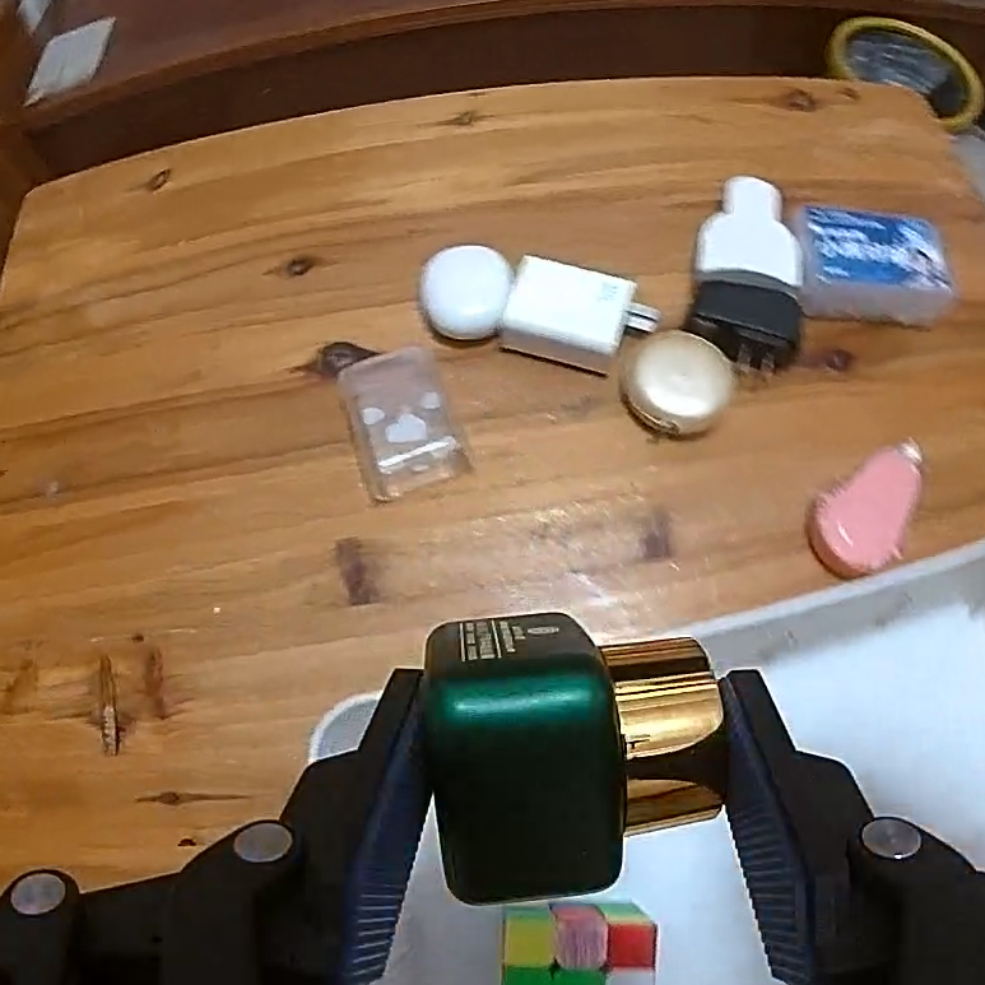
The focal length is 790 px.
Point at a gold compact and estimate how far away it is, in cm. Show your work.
Location: (678, 386)
Edges: (652, 336), (701, 434)
Span in the image = sqrt((701 - 652)^2 + (434 - 336)^2) = 110 px
True span: about 5.4 cm
Depth = focal length * true span / span in the image = 790 * 5.4 / 110 = 38.8 cm
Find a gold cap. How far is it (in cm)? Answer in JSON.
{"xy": [670, 734], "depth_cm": 10.0}
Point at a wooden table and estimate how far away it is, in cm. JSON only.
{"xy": [187, 354], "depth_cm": 37.5}
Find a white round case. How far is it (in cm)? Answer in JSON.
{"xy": [468, 291], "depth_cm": 37.1}
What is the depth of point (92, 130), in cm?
94.2
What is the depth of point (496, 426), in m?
0.37
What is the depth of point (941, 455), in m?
0.38
